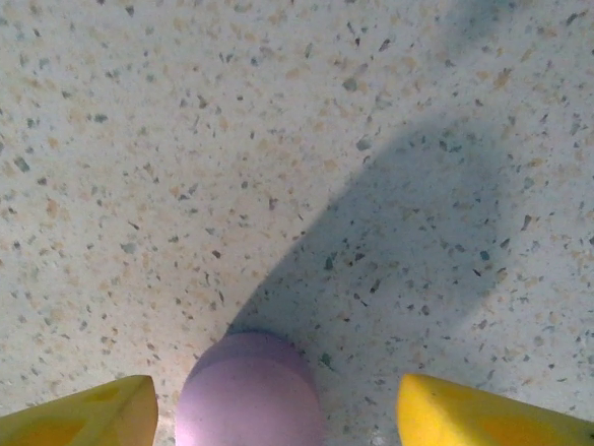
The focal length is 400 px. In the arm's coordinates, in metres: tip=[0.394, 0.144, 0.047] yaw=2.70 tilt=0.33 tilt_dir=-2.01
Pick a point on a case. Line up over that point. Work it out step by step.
Case: at (249, 417)
Spot straight below the gripper: (276, 378)
Error right in the image ≈ -0.007 m
Error up in the image ≈ -0.008 m
Image right, in the arm's axes = (cos(yaw), sin(yaw)) = (cos(2.70), sin(2.70)) = (-0.904, 0.427)
Image up, in the arm's axes = (-sin(yaw), cos(yaw)) = (-0.427, -0.904)
Move = error right × image right + error up × image up = -0.007 × (-0.904, 0.427) + (-0.008) × (-0.427, -0.904) = (0.010, 0.004) m
Target = tip + move = (0.394, 0.144) + (0.010, 0.004) = (0.404, 0.148) m
Length of the move = √(0.010² + 0.004²) = 0.011 m
Lined up already (within 0.02 m)? 0.011 < 0.02, so yes
